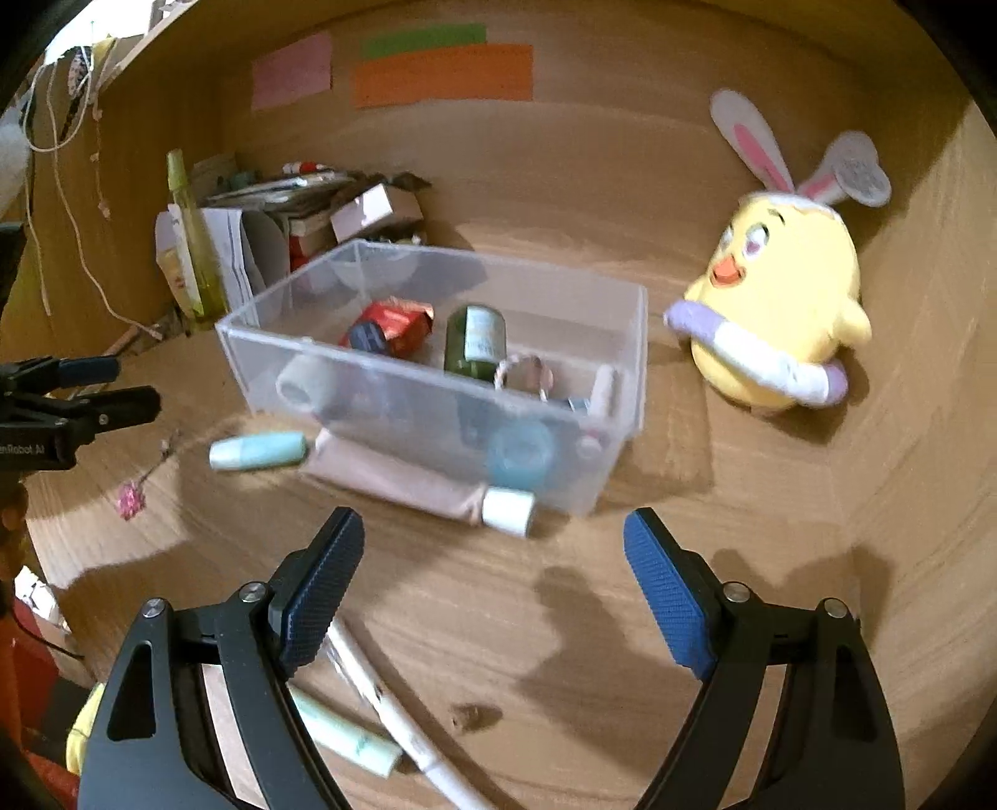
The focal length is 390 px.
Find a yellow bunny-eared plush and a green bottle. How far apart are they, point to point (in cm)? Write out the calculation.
Yellow bunny-eared plush: pixel (780, 276), depth ≈ 18.8 cm
Green bottle: pixel (475, 330), depth ≈ 24.2 cm
Gap in the image plane ≈ 20.3 cm
Depth gap = 24.2 − 18.8 = 5.4 cm
Total distance = √(gap in the image plane² + depth gap²) = √(20.3² + 5.4²) = 21.0 cm
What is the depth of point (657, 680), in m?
0.131
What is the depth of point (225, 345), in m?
0.209
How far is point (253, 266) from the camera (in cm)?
30.6
